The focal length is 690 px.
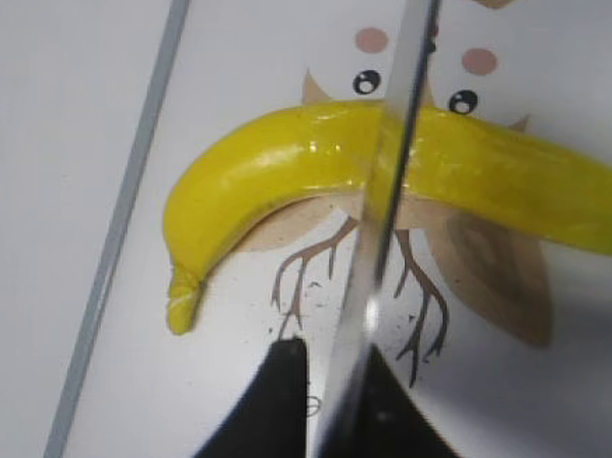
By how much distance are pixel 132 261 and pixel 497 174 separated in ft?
0.51

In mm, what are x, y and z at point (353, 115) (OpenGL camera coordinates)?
(17, 40, -241)

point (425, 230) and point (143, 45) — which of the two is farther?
point (143, 45)

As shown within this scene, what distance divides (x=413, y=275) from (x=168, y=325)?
0.332 feet

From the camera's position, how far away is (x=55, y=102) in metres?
0.30

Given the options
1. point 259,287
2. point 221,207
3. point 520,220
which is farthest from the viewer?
point 259,287

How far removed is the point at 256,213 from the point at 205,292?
0.05m

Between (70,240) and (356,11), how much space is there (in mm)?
156

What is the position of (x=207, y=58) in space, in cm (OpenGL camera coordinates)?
(-4.1, 7.2, -28.7)

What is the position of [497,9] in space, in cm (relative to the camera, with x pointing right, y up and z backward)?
(7.3, 8.4, -26.2)

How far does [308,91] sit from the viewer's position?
277 mm

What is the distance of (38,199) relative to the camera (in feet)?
1.00

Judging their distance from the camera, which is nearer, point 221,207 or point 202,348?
point 221,207

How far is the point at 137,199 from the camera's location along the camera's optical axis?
29.3 cm

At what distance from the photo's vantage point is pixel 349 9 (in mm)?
274

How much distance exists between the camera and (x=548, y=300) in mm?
255

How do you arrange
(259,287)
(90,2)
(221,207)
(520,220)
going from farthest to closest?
(90,2), (259,287), (221,207), (520,220)

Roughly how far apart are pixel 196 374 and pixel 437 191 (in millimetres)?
125

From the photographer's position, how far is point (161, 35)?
0.29 m

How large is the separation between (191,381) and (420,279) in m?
0.10

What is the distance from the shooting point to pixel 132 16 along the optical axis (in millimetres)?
298

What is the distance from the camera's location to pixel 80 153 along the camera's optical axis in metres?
0.30

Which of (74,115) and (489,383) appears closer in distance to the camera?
(489,383)
